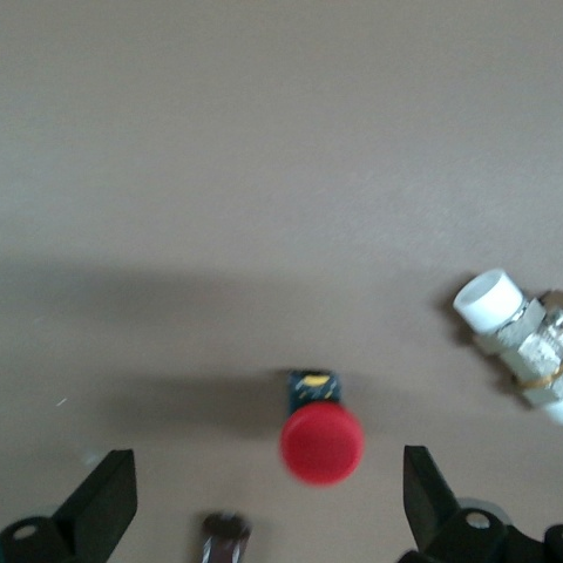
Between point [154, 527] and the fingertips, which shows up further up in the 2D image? the fingertips
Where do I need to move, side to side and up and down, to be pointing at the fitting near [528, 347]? 135 mm right / 21 mm up
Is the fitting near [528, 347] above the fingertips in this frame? yes
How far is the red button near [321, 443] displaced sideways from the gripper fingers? 20 mm right
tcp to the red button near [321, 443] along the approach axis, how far 37 mm
